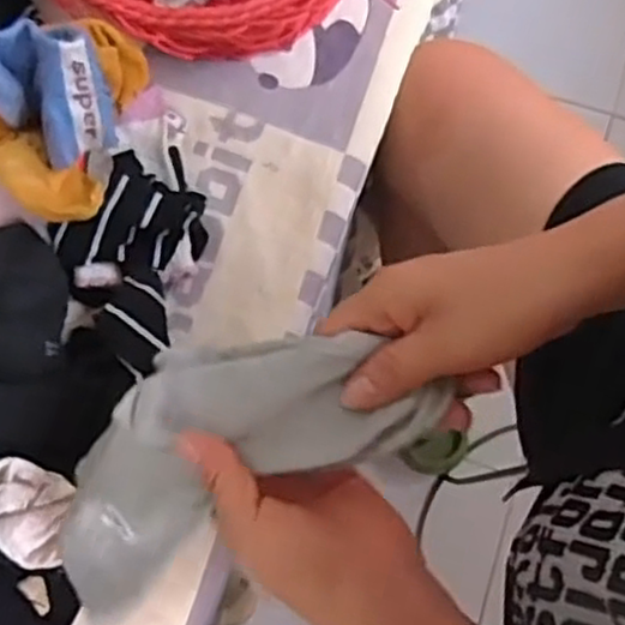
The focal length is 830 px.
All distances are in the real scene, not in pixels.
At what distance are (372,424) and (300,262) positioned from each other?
24.4 cm

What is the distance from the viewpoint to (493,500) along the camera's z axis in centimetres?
84.4

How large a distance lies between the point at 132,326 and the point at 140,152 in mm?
126

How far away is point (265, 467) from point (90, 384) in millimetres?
170

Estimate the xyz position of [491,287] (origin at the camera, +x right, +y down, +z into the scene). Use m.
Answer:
(0.075, -0.012, 0.360)

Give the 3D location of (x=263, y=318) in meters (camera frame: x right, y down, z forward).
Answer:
(-0.036, 0.003, 0.598)

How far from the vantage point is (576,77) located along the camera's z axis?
133.5 cm

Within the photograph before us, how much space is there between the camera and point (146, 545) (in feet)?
1.428

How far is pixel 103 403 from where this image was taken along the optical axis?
0.519 m

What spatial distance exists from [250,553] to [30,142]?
29.9cm

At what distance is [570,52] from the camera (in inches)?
51.91

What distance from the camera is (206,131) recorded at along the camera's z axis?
62.1cm

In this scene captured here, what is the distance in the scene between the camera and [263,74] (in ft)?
2.066

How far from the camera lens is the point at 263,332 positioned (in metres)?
0.595

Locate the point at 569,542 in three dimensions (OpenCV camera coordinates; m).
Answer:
(0.121, 0.108, 0.414)

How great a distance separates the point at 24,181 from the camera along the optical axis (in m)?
0.507

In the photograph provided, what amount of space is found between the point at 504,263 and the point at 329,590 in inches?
6.31

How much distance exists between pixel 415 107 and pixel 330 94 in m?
0.077
